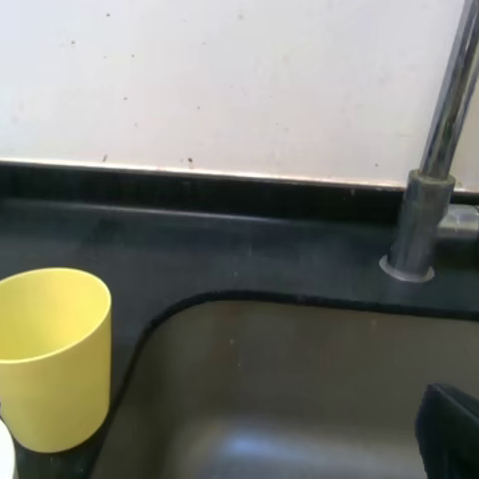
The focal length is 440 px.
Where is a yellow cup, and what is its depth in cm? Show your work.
Location: (32, 327)
Edges: (10, 277), (98, 426)
Span in the image = √((98 − 10)² + (426 − 277)²) = 173 px
Physical span ≈ 9.9 cm
Depth = focal length × physical span / span in the image = 440 × 9.9 / 173 = 25.2 cm
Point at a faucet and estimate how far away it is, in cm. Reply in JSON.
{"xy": [435, 220], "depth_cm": 36.9}
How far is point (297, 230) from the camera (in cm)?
48.0
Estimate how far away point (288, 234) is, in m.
0.471
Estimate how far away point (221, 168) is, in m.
0.496
